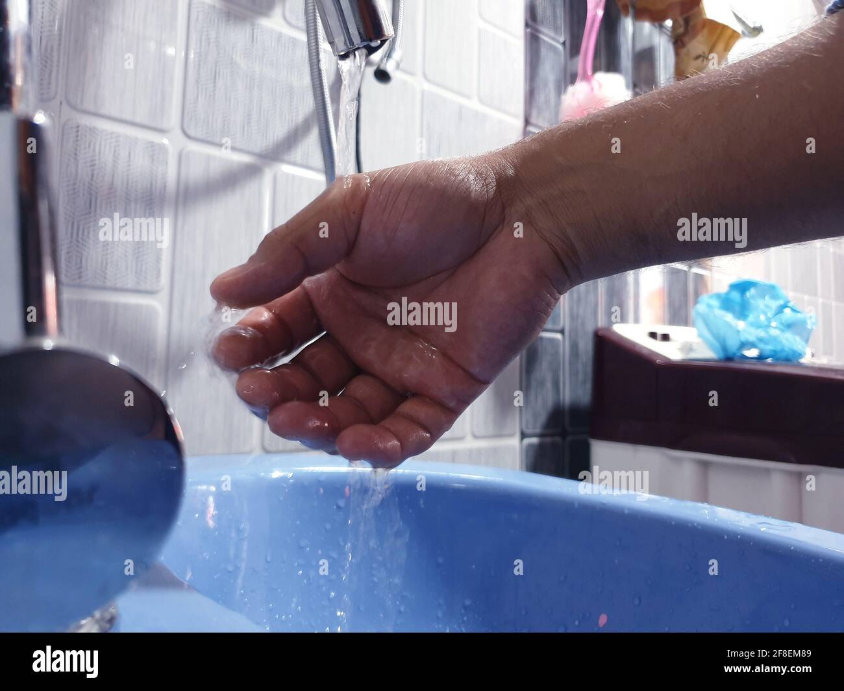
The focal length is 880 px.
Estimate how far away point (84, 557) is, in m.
0.471
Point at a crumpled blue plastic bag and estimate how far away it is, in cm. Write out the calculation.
Location: (753, 323)
Opposite edges: (692, 312), (811, 333)
Apparent size = sqrt((811 - 692)**2 + (333 - 312)**2) = 121 px
Real size ~ 17.0 cm
Distance = focal length * real size / apparent size = 880 * 17.0 / 121 = 123.6 cm
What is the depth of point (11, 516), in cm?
46.6
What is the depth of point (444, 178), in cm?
71.9
